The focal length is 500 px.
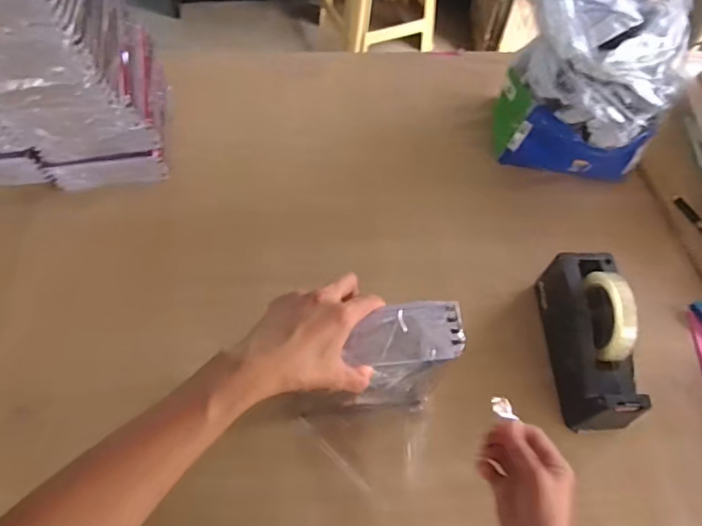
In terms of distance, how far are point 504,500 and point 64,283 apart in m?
0.591

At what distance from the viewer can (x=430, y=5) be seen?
2.248 metres

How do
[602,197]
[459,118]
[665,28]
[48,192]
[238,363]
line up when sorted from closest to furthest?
[238,363] < [665,28] < [48,192] < [602,197] < [459,118]

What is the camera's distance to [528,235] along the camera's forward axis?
0.779 metres

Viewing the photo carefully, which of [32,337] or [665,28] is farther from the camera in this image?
[32,337]

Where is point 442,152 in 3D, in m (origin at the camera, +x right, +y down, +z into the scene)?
(0.166, -0.200, 0.887)

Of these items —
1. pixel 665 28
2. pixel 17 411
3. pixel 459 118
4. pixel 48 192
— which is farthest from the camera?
pixel 459 118

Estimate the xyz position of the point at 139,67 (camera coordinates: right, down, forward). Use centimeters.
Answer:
(-31.1, -28.8, 73.7)

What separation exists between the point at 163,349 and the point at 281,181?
312 mm

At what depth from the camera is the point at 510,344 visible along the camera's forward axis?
2.157 feet

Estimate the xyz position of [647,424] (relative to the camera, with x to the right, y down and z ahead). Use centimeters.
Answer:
(37.1, 20.2, 61.5)

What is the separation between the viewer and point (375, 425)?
2.009ft

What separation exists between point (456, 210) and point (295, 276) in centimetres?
29.3

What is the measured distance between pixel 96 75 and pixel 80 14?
0.213 ft

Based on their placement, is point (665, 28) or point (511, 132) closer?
point (665, 28)

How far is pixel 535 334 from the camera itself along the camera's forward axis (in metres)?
0.667

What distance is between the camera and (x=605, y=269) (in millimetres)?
623

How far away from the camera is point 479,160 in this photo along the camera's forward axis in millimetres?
872

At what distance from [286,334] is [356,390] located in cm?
8.2

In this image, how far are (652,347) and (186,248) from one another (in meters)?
0.669

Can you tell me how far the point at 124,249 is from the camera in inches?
27.62

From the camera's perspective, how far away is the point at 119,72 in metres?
0.650

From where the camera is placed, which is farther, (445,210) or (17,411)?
(445,210)
